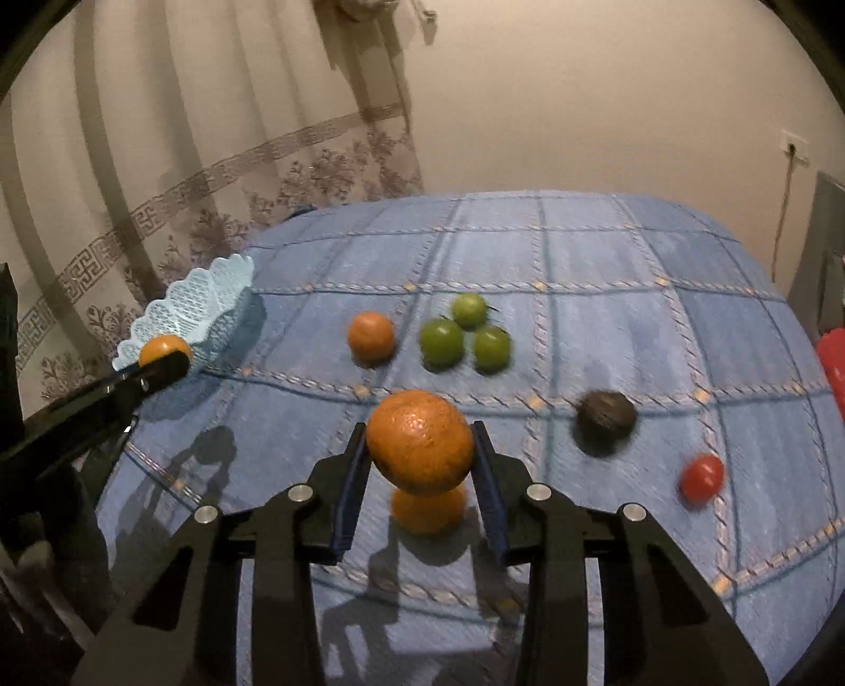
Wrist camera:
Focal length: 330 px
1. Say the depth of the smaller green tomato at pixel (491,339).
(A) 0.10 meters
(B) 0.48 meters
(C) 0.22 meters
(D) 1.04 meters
C
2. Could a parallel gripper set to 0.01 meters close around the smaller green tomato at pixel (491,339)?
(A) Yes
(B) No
B
